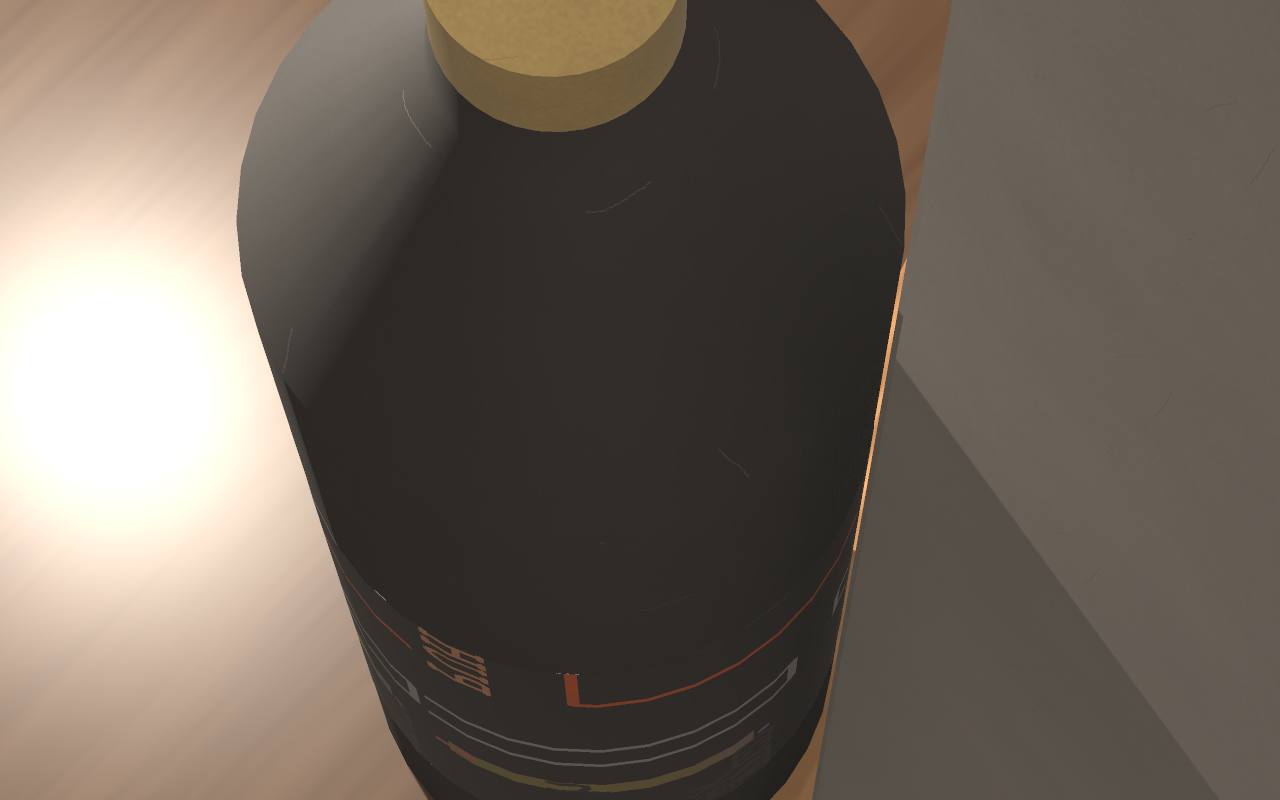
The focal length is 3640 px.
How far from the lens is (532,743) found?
0.586 metres

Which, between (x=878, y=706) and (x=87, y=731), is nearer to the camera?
(x=878, y=706)

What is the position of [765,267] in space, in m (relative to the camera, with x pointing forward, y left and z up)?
(0.448, -0.015, 0.016)

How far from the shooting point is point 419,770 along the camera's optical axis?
26.57 inches

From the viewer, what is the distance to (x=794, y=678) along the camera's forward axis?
0.605 metres

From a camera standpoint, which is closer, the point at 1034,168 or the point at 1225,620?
the point at 1034,168

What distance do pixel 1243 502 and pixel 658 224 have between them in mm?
121

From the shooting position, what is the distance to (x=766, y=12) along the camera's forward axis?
0.457 m

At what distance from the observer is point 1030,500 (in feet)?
1.270

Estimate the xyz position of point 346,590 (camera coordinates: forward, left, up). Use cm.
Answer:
(58.4, 4.7, -3.1)

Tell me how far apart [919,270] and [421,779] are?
33.3 centimetres

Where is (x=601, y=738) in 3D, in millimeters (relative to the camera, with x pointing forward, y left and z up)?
(577, 6, -54)

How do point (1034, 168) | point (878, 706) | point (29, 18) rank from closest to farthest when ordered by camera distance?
point (1034, 168) < point (878, 706) < point (29, 18)

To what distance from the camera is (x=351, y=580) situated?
22.00 inches

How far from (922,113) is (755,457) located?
0.280 m

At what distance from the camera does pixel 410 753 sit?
66.8cm

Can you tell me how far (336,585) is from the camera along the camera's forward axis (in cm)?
70.3

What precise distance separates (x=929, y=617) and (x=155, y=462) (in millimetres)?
283

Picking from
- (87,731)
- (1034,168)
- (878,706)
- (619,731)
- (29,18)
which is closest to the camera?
(1034,168)

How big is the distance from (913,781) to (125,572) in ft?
0.720

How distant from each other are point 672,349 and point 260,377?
0.926ft

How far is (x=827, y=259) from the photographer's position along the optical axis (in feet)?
1.502
